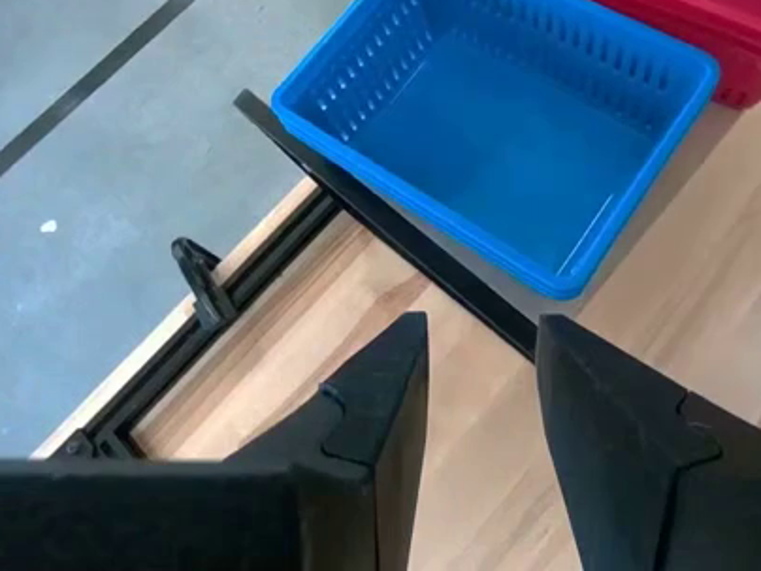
side-to-side offset of the blue basket at pixel <501, 108> from fingertips
Give it in millimetres.
=> right 37
How far should I advance the hand so its fingertips are level with the blue basket at pixel <501, 108> in millimetres?
=> 368
